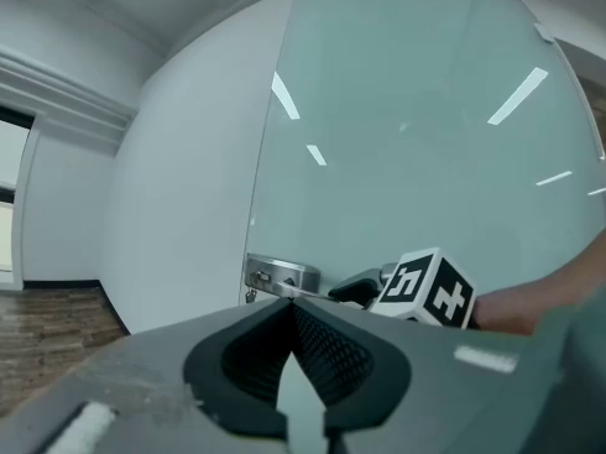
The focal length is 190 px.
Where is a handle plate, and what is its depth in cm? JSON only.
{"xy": [280, 277], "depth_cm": 35.6}
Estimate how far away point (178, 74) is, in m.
1.103
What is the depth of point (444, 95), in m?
0.292
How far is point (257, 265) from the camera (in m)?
0.381
